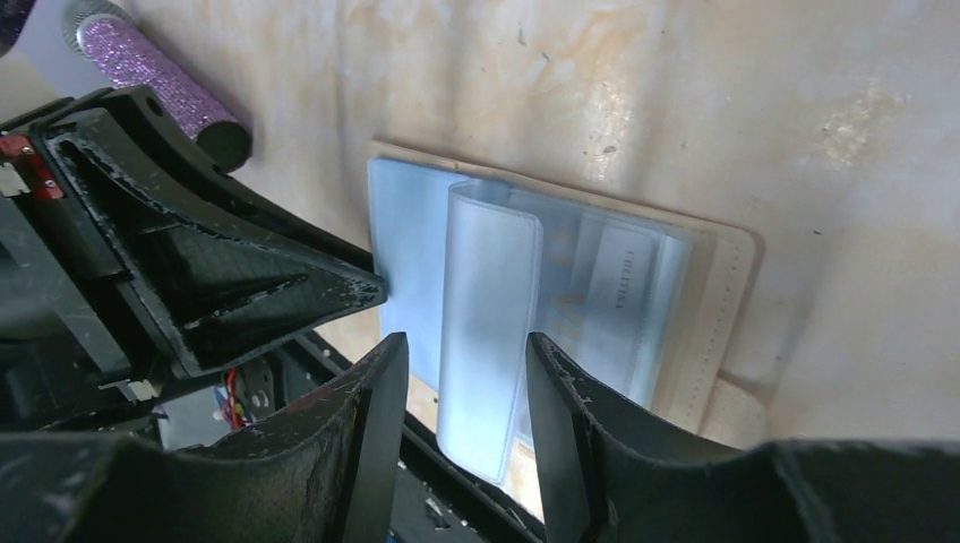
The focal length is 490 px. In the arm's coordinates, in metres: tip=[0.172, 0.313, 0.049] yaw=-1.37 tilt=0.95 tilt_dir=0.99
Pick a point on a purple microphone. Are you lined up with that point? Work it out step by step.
Purple microphone: pixel (101, 34)
Where the gripper would land if it went straight down: (490, 333)
Error right in the image: about -0.362 m
Error up in the image: about 0.134 m
Image right, in the arm's axes = (cos(yaw), sin(yaw)) = (cos(-1.37), sin(-1.37)) = (0.199, -0.980)
Image up, in the arm's axes = (-sin(yaw), cos(yaw)) = (0.980, 0.199)
Move = error right * image right + error up * image up = -0.362 * (0.199, -0.980) + 0.134 * (0.980, 0.199) = (0.059, 0.381) m
New position = tip + move = (0.172, 0.313) + (0.059, 0.381) = (0.231, 0.694) m
Distance to move = sqrt(0.059^2 + 0.381^2) = 0.386 m
Lined up (within 0.02 m)? 0.386 >= 0.02, so no
